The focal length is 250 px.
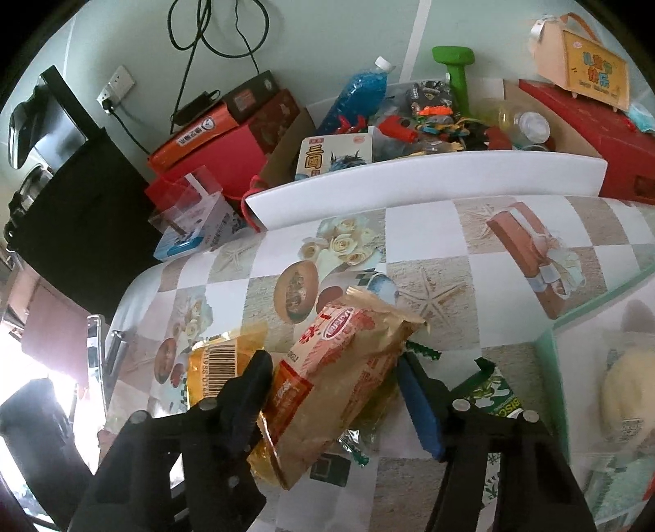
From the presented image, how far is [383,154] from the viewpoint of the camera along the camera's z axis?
32.3cm

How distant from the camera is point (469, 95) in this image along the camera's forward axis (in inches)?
12.29

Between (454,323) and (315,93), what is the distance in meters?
0.484

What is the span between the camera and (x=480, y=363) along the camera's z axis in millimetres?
121

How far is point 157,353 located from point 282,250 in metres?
0.190

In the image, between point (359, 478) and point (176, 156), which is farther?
point (176, 156)

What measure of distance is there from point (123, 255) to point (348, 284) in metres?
0.472

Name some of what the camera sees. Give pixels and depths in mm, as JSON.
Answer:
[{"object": "red-and-tan snack bag", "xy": [340, 377], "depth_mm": 99}]

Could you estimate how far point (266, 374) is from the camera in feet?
0.331

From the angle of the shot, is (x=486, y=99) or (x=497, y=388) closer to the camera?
(x=497, y=388)

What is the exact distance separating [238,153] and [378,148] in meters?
0.205

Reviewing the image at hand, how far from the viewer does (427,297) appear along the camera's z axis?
0.160 meters

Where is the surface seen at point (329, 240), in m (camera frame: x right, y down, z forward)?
(-0.002, -0.041, 0.212)

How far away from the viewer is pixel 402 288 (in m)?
0.170

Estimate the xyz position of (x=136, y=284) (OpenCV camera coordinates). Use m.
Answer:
(-0.365, -0.008, 0.366)

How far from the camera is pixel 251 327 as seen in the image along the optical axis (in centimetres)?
20.1

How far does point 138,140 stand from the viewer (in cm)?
45.3
